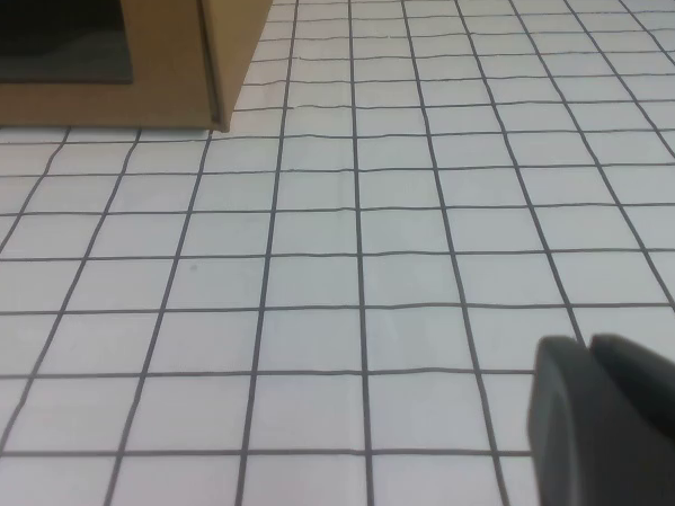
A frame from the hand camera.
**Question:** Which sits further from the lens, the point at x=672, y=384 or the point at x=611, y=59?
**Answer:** The point at x=611, y=59 is the more distant one.

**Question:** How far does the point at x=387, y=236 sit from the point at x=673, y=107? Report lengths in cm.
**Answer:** 23.8 cm or so.

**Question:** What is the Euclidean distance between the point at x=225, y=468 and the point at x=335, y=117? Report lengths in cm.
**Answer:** Around 27.2 cm, point to point.

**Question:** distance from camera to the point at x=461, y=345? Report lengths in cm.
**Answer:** 30.4 cm, roughly.

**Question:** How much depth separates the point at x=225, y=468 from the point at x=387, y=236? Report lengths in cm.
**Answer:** That's about 10.5 cm.

